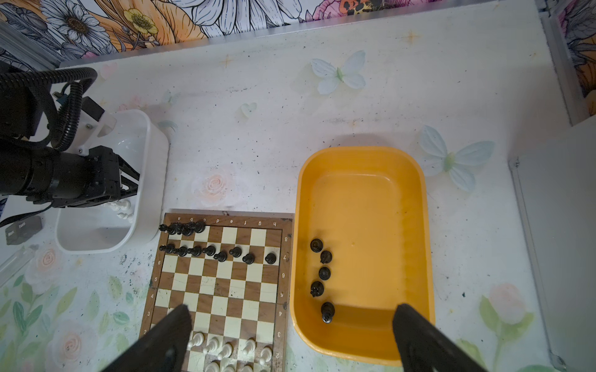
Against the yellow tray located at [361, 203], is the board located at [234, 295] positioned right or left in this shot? left
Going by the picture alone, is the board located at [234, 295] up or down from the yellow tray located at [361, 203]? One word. down
